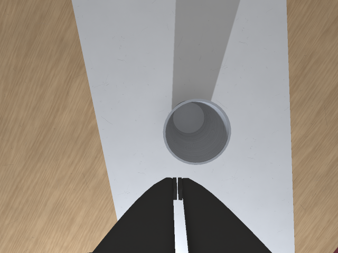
Estimate the distance from the camera to point (12, 98). Reply in plain English.
I'd estimate 38.9 centimeters.
Which of point (101, 222) or point (139, 32) is the shorter distance from the camera? Reply in plain English.
Point (139, 32) is closest.
Of point (93, 233) and point (4, 72), which has the smaller depth? Reply in plain English.
Point (4, 72), it seems.
Estimate depth: the cup located at (197, 131). Reply in plain English.
The depth is 39.3 centimeters.
distance from camera to point (41, 154)? Reply in plain English.
The camera is 40.9 centimeters from point (41, 154).
Measure the straight-line distance from point (284, 18) to point (12, 98). Reply in plain English.
Somewhere around 46.4 centimeters.
Tell me the distance from the camera to point (284, 18). Reply in plain English.
Close to 36.8 centimeters.
